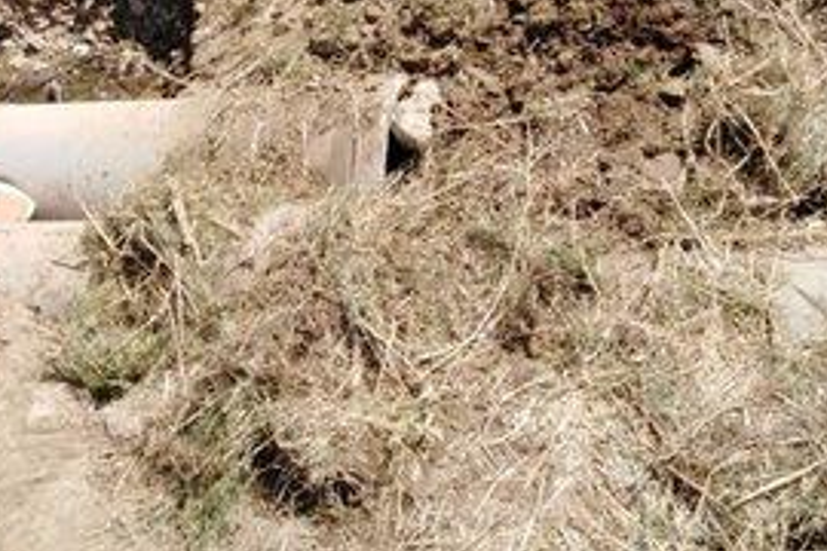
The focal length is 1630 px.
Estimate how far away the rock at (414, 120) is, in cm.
588.7
